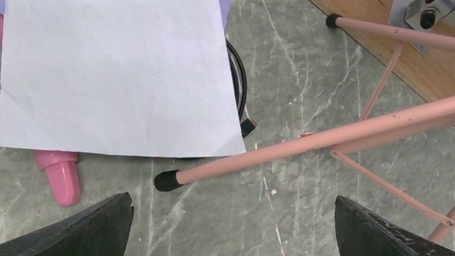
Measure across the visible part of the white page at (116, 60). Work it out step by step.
Actual size ≈ 20.8 cm
Edges: (2, 60), (227, 60)
Size in pixels = 227 − 2 = 225 px
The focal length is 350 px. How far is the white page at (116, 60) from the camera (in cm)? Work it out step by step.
Distance from the camera = focal length × actual size ÷ size in pixels = 350 × 20.8 ÷ 225 = 32.4 cm
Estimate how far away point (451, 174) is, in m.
0.607
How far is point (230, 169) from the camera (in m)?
0.321
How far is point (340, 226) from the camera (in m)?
0.138
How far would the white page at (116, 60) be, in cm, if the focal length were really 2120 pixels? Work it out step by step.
Distance from the camera = focal length × actual size ÷ size in pixels = 2120 × 20.8 ÷ 225 = 196.0 cm
